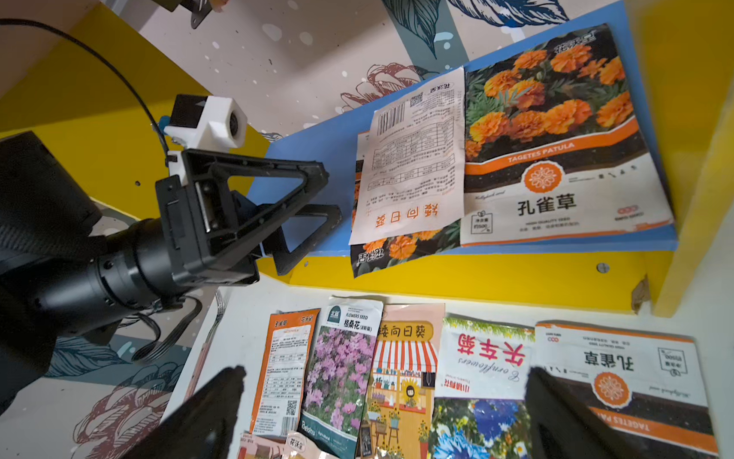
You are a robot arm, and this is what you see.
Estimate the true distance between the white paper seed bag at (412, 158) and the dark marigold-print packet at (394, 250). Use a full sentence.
The distance of the white paper seed bag at (412, 158) from the dark marigold-print packet at (394, 250) is about 8.7 centimetres.
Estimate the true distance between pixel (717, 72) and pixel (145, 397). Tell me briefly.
The distance of pixel (717, 72) from pixel (145, 397) is about 89.3 centimetres.
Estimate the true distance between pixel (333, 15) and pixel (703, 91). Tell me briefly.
The distance of pixel (333, 15) from pixel (703, 91) is about 47.8 centimetres.
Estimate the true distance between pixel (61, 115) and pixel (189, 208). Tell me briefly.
The distance of pixel (61, 115) from pixel (189, 208) is about 29.6 centimetres.
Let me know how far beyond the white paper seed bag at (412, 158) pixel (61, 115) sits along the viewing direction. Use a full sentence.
In this image, pixel (61, 115) is behind the white paper seed bag at (412, 158) by roughly 4.9 centimetres.
